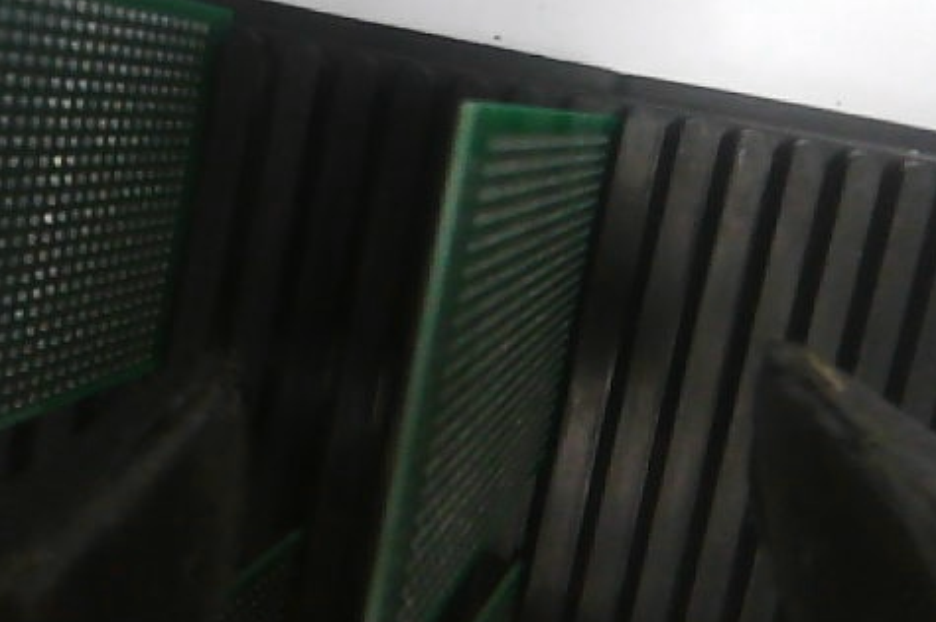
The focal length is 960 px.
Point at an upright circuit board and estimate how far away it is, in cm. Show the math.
Position in the image: (493, 353)
Opposite edges: (440, 615), (542, 110)
Apparent size = √((542 − 440)² + (615 − 110)²) = 515 px
Real size ≈ 6.0 cm
Distance = focal length × real size / apparent size = 960 × 6.0 / 515 = 11.2 cm
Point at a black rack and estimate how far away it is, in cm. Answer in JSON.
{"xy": [804, 274], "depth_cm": 16.5}
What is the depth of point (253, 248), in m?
0.160
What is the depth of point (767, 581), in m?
0.168
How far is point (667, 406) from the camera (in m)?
0.166
